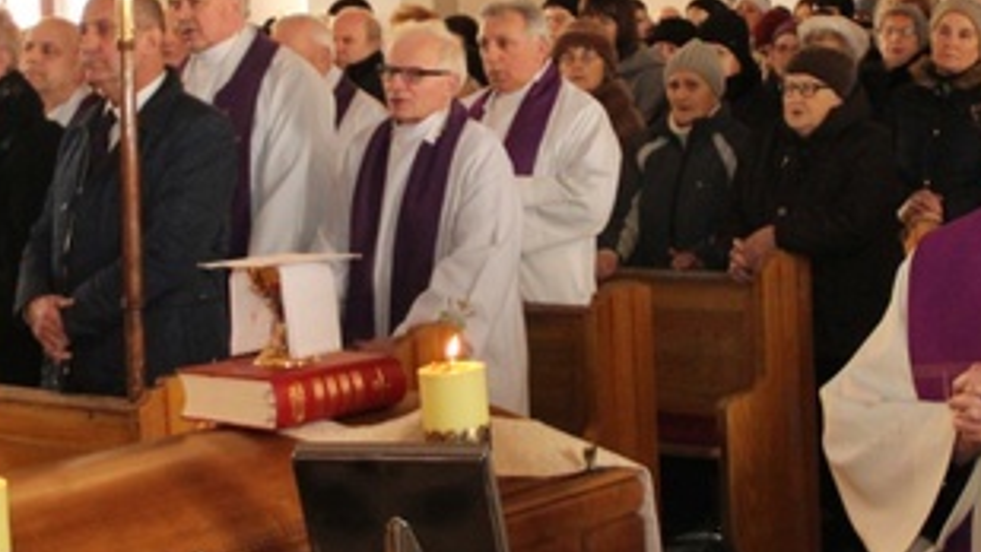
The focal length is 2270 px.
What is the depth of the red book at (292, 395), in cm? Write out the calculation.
Edge pixels: (180, 401), (409, 384)
True size ~ 39.2 cm
Apparent size = sqrt((409 - 180)**2 + (401 - 384)**2) = 230 px
Distance from the camera = focal length * true size / apparent size = 2270 * 39.2 / 230 = 386.9 cm
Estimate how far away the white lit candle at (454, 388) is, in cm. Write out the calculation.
Edge pixels: (455, 333), (460, 442)
True size ~ 14.0 cm
Apparent size = sqrt((460 - 455)**2 + (442 - 333)**2) = 109 px
Distance from the camera = focal length * true size / apparent size = 2270 * 14.0 / 109 = 291.6 cm
